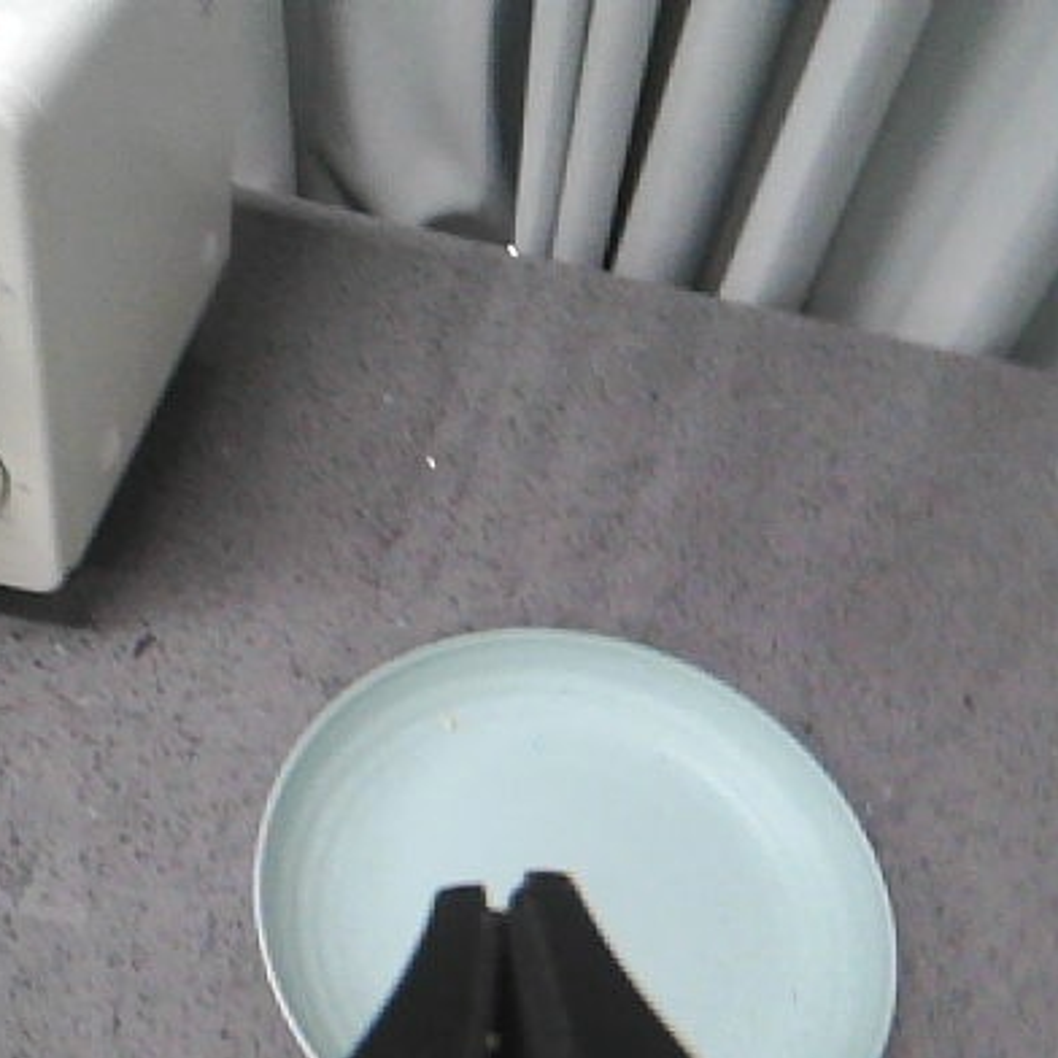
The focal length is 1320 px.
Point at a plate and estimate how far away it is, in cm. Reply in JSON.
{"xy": [492, 757], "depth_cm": 45.8}
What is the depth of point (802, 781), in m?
0.456
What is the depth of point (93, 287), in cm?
39.3
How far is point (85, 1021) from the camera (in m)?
0.379
